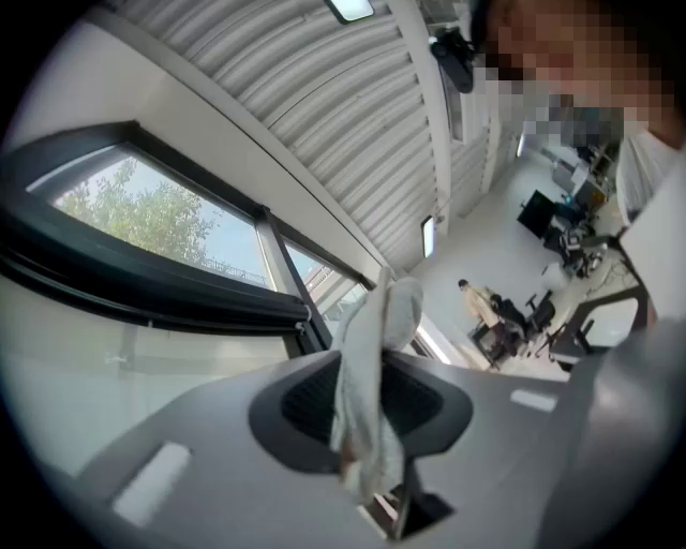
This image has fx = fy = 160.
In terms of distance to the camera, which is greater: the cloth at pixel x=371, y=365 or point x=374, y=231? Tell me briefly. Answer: Point x=374, y=231 is deeper.
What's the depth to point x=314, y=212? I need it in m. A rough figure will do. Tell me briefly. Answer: Depth: 1.3m.
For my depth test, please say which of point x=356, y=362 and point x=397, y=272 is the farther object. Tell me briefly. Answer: My answer is point x=397, y=272.
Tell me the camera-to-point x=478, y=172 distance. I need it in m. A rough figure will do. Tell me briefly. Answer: Looks like 2.3m.
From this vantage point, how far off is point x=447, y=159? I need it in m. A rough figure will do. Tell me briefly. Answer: Approximately 1.6m.
